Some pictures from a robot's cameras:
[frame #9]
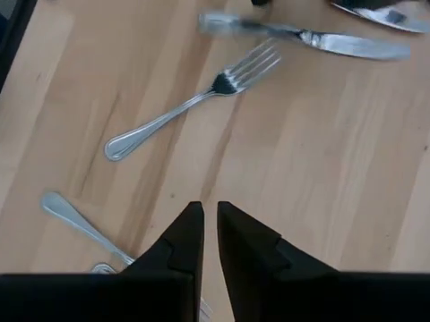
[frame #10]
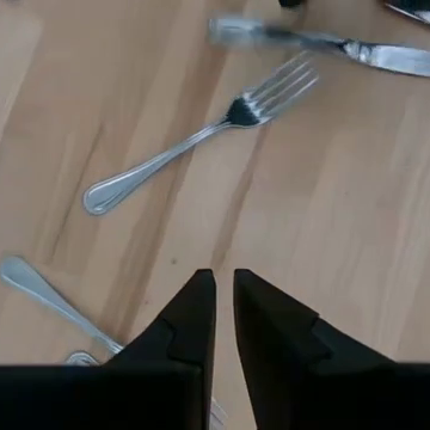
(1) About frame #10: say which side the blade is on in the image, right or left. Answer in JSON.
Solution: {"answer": "right"}
